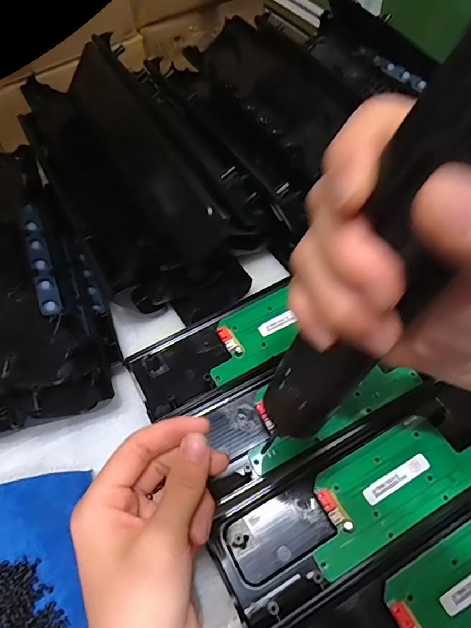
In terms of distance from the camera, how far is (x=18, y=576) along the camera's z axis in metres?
0.268

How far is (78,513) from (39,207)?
0.922 feet

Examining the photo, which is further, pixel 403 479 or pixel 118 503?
pixel 403 479

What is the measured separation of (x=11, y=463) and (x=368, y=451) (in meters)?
0.254

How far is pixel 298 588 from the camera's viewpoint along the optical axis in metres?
0.259

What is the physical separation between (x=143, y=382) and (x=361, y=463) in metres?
0.172

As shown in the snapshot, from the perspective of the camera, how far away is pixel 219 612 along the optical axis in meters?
0.255

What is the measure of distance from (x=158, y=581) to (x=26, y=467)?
16.9 cm

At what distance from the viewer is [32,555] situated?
0.275 meters

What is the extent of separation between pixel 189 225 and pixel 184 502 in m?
0.207

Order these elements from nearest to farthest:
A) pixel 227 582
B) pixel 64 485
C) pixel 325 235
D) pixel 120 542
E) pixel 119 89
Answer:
pixel 325 235, pixel 120 542, pixel 227 582, pixel 64 485, pixel 119 89

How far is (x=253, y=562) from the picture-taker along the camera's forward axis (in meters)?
0.270

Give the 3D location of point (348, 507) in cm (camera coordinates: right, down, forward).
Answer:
(7.2, 12.3, 27.4)

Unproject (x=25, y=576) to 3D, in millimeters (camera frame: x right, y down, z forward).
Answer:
(-131, 164, 269)

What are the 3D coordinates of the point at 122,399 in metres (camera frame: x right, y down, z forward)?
(-0.088, 0.066, 0.334)

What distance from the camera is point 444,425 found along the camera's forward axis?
0.976 ft

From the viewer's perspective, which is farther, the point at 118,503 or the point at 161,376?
the point at 161,376

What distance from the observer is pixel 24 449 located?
0.317m

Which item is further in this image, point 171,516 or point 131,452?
point 131,452

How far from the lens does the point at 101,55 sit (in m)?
0.392

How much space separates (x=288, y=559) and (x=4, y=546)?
0.184 metres

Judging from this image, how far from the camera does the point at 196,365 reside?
13.46 inches

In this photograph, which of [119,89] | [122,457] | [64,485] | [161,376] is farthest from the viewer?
[119,89]
